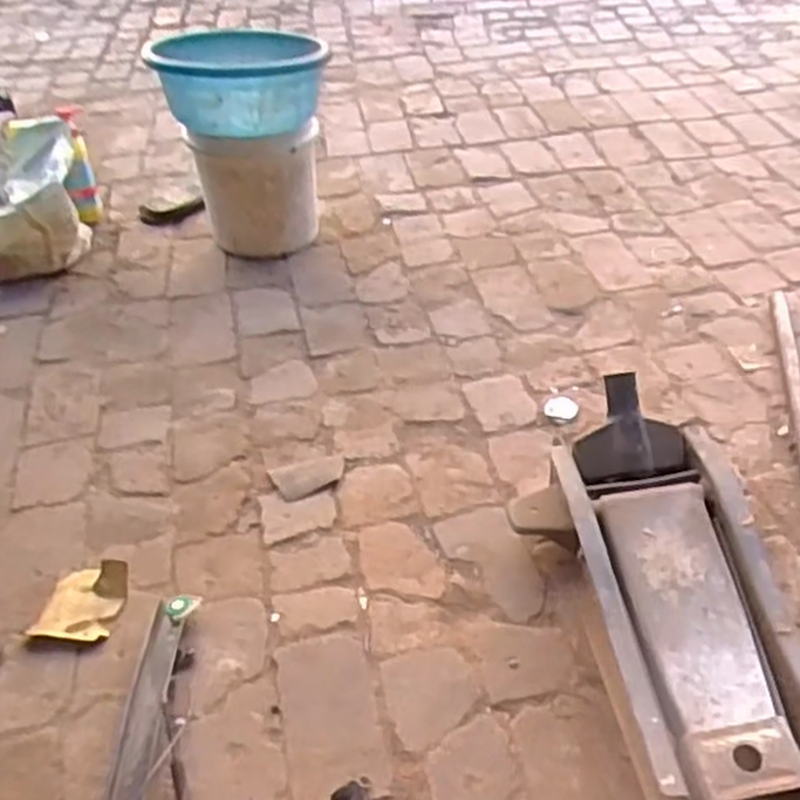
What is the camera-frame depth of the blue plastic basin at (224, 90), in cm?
167.7
